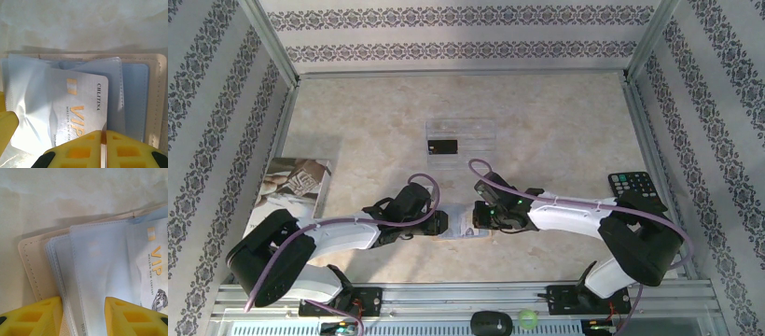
**Question:** alignment move for the pale VIP card @ (x=82, y=105) (metres)? Roughly is fine. Reply in plain English.
**Answer:** Go 0.02 m to the left and 0.02 m up.

**Question:** you need to point at the whole card holder @ (x=156, y=91) - up or down in your camera picture? Reply in plain English.
**Answer:** Up, as the camera sees it.

**Question:** What's the camera depth reading for the whole card holder @ (x=156, y=91) (metres)? Roughly is fine. Reply in plain English.
**Answer:** 0.09 m or so.

